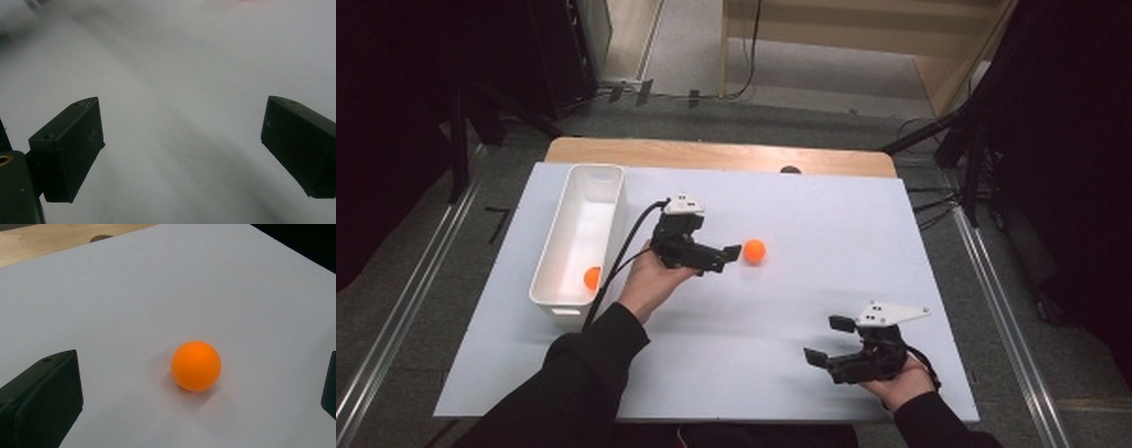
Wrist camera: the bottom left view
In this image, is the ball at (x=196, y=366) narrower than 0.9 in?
No

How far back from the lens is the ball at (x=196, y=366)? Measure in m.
0.184 m

